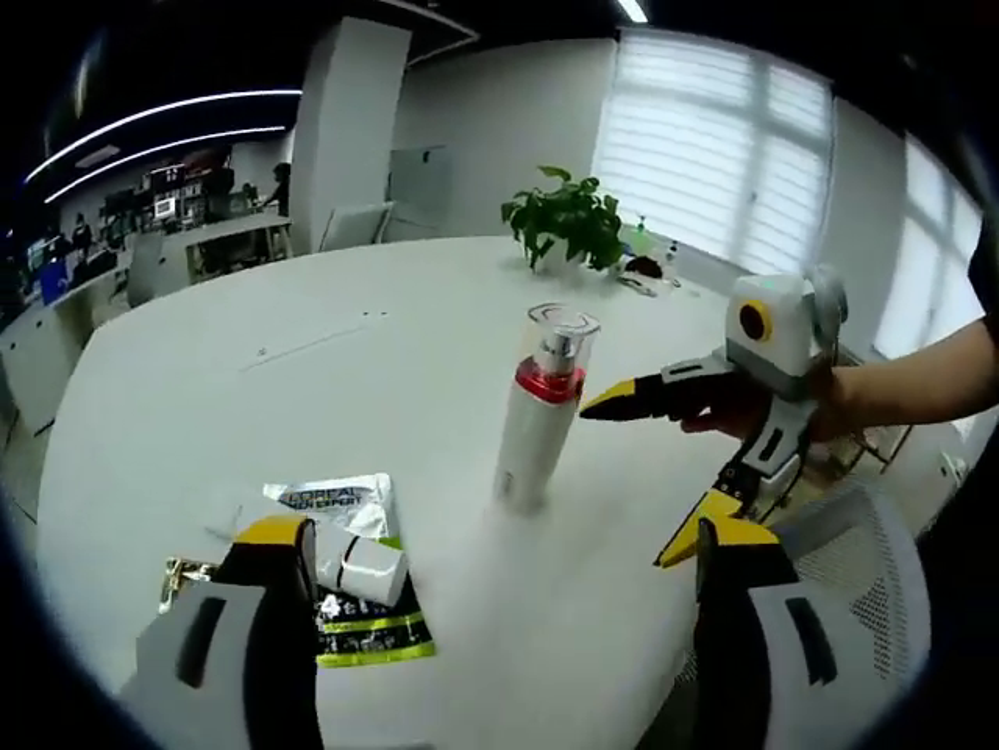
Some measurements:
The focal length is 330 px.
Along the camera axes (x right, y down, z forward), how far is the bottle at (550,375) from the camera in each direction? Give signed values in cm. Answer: (2.6, 0.1, 20.0)
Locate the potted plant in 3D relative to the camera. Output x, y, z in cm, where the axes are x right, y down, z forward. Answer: (18.2, -41.3, 82.3)
